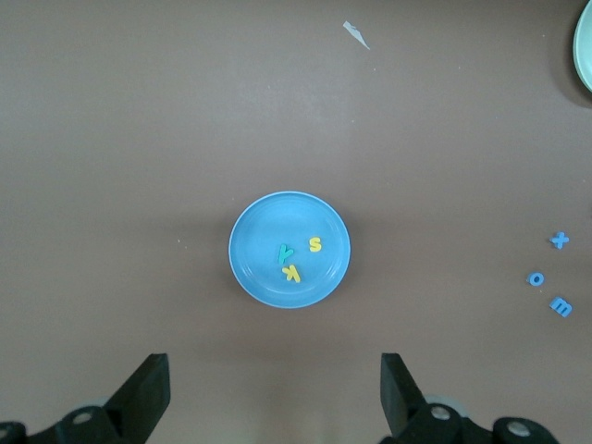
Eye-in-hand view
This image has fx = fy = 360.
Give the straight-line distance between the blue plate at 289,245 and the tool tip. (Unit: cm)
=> 43.8cm.
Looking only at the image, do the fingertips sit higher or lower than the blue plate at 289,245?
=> Lower.
